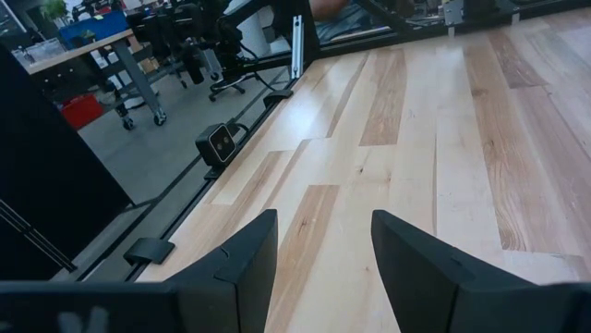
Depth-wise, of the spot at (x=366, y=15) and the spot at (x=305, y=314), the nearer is the spot at (x=305, y=314).
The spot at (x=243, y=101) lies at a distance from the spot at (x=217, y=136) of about 273 cm.
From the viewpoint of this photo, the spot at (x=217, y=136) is 42 cm away.
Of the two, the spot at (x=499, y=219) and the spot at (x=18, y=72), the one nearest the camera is the spot at (x=499, y=219).
